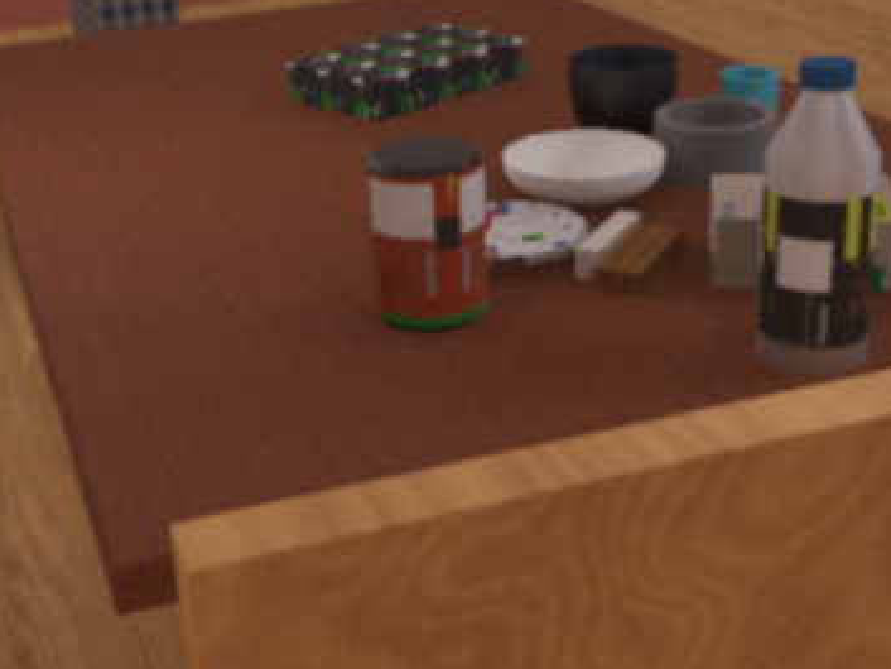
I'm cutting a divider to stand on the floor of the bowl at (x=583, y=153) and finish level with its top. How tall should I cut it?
32mm
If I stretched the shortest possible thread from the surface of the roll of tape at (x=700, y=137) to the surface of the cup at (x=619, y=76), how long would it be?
13mm
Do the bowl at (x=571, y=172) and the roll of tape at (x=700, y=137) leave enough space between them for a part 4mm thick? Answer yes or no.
yes
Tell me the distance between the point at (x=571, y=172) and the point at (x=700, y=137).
109mm
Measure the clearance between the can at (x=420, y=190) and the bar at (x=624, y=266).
73mm
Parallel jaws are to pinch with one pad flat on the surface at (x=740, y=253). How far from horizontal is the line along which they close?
0°
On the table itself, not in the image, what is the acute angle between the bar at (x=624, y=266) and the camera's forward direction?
27°
